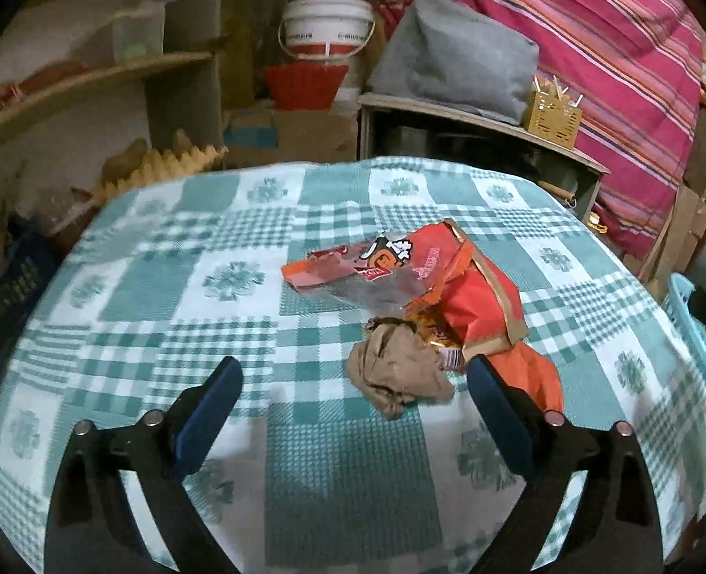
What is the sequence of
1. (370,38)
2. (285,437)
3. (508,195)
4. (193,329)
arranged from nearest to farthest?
(285,437), (193,329), (508,195), (370,38)

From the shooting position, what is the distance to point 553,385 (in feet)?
0.445

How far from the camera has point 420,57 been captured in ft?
2.047

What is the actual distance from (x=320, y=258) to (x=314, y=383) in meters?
0.078

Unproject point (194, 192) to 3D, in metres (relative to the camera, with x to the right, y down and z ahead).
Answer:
(-0.197, -0.116, 0.305)

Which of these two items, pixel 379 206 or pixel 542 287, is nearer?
pixel 542 287

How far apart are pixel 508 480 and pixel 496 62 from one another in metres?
0.877

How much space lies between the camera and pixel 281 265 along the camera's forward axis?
0.222 meters

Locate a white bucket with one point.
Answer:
[327, 28]

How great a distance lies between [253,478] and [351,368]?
0.078 m

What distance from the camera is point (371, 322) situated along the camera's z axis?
15.1cm

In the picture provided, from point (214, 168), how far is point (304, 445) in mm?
658

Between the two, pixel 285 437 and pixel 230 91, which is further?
pixel 230 91

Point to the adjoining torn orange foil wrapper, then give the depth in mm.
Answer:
[473,300], 150 mm

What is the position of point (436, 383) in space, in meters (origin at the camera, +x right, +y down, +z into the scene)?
(0.039, 0.045, 0.123)

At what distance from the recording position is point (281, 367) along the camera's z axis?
156 mm

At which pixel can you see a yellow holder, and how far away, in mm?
(554, 119), 545 mm

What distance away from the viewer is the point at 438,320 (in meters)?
0.165

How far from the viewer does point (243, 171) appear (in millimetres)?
332

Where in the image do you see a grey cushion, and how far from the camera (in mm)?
(451,61), 573 mm

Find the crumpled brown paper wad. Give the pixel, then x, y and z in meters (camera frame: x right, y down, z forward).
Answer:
[394,374], at (0.018, 0.039, 0.123)

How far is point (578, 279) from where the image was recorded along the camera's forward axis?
234 millimetres
